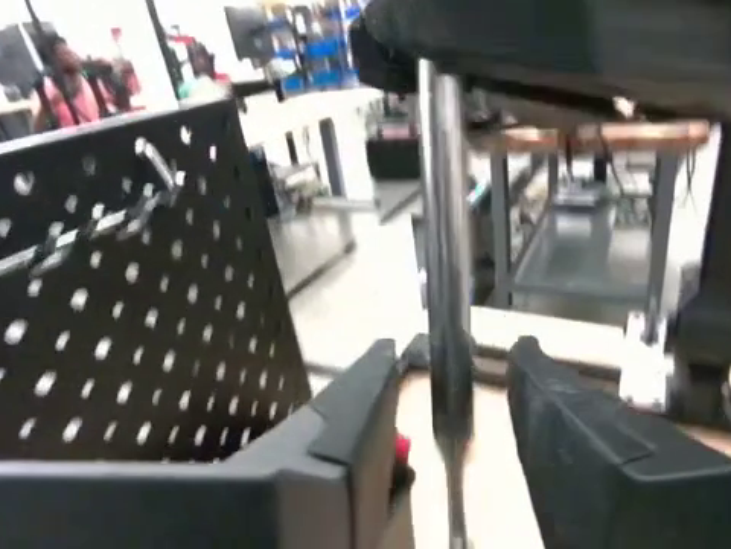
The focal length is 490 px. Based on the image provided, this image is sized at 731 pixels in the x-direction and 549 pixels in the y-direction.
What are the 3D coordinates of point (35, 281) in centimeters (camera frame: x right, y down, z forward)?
(-12.6, 0.3, 20.1)

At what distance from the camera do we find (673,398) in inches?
21.54

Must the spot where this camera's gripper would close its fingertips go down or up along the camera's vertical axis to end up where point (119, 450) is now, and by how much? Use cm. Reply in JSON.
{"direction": "down", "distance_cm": 6.3}

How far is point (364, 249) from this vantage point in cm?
335.7

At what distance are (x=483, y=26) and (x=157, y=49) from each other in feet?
10.041

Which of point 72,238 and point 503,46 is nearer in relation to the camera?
point 503,46

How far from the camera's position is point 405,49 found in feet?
0.294

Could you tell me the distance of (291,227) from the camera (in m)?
3.903

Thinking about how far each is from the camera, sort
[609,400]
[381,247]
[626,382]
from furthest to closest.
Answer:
[381,247] → [626,382] → [609,400]

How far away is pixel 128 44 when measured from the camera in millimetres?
2750

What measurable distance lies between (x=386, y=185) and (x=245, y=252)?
4200mm

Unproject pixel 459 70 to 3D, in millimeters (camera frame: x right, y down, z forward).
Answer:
(17, -37, 90)

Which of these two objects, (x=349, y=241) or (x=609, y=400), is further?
(x=349, y=241)

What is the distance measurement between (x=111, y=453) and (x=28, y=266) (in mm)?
96

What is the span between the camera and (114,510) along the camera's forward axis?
0.037 m

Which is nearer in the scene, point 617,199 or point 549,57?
point 549,57

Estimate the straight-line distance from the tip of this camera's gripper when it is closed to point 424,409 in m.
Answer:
0.572

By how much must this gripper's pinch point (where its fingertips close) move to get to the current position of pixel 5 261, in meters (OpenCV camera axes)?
(-0.151, -0.025, 0.084)

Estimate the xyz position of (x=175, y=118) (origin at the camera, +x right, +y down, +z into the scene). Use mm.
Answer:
(-87, -72, 237)

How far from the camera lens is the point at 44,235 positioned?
0.659ft

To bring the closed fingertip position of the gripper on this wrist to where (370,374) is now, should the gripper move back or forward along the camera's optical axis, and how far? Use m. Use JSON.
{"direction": "back", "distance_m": 0.022}

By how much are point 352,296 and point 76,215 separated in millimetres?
2567

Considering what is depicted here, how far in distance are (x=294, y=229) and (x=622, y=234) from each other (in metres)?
2.324

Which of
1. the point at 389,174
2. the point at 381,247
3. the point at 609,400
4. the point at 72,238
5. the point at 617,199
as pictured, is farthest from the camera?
the point at 389,174

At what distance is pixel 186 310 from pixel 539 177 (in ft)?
10.431

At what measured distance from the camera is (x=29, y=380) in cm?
20.5

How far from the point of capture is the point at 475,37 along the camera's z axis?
0.087 metres
